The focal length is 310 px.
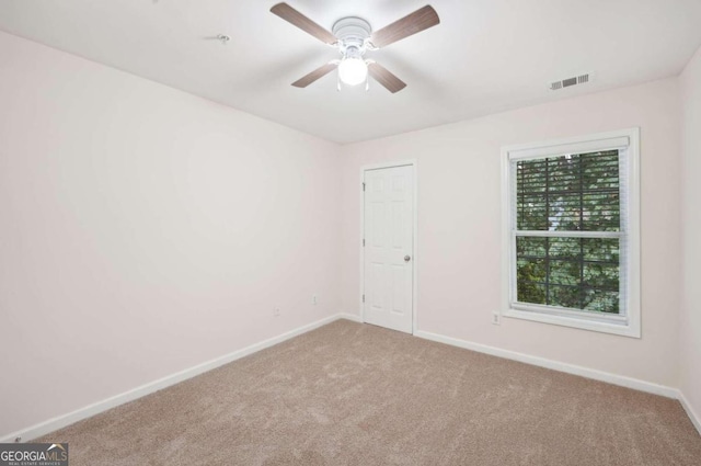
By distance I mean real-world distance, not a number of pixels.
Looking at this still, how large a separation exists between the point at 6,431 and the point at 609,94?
16.5ft

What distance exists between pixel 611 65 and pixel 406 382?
9.64 feet

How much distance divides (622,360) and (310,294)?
320 centimetres

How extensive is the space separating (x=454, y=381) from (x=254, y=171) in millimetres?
2851

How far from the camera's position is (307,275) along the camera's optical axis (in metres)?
4.06

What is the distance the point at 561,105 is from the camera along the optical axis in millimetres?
2908

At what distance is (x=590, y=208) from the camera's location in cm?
290

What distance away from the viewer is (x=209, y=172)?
2984 millimetres

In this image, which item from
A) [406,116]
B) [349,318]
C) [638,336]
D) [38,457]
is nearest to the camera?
[38,457]

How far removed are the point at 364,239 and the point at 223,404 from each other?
2619 millimetres

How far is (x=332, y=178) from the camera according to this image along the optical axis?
445 centimetres

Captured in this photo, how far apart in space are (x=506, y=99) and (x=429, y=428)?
282 centimetres

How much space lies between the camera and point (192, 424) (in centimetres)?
214

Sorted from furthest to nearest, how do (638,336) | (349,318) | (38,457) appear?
(349,318), (638,336), (38,457)

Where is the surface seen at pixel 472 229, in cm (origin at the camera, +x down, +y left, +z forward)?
(-4, -135, 346)

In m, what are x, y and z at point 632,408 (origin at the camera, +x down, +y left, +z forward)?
(1.30, -2.09, 2.32)

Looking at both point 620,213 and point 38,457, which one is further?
point 620,213

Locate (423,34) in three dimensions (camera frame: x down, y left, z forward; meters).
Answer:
(-1.22, -0.45, 1.92)

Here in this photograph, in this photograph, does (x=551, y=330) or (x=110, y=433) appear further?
(x=551, y=330)

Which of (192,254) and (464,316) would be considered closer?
(192,254)

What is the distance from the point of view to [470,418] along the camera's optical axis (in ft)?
7.28

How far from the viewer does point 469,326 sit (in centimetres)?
347

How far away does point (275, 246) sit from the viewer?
3.64 metres
